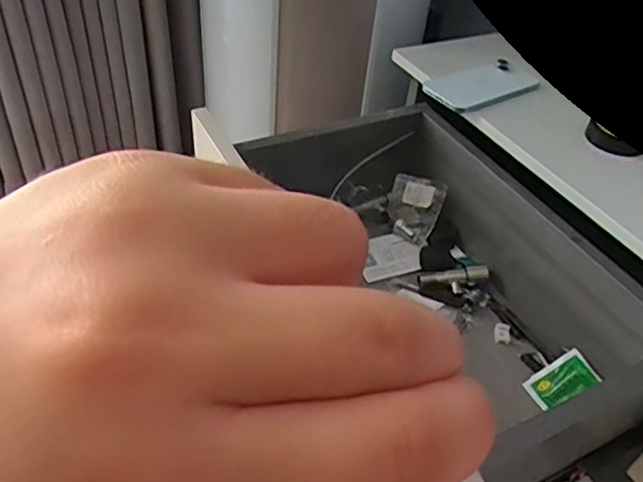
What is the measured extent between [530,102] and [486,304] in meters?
0.26

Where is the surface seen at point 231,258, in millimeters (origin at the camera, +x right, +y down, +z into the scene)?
(-15, 3, 96)

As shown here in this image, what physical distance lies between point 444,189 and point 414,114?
106 millimetres

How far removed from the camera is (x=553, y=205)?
0.62 meters

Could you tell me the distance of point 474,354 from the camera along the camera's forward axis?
2.227ft

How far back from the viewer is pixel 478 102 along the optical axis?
0.68m

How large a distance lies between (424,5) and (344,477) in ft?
2.93

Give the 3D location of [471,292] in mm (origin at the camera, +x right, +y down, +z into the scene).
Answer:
(184, 63, 713)

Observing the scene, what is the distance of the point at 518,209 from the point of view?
685mm

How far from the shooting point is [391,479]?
90 mm

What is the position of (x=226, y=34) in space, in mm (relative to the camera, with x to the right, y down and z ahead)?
(-150, -327, 922)

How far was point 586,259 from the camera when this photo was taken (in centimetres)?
61.4

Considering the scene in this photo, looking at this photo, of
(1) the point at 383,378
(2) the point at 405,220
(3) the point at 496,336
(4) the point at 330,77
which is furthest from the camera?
(4) the point at 330,77

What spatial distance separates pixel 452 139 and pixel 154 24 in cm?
63.2

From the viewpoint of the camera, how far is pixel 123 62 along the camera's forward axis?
110.0cm

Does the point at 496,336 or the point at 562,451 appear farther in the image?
the point at 496,336

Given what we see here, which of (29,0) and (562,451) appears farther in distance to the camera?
(29,0)

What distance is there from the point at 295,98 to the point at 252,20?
142 mm

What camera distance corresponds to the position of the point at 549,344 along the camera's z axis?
692 mm

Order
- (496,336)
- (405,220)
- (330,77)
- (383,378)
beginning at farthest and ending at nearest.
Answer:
(330,77), (405,220), (496,336), (383,378)

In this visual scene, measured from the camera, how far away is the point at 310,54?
0.86 m

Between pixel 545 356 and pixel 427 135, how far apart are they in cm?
31.3

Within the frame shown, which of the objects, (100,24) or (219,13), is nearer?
(219,13)
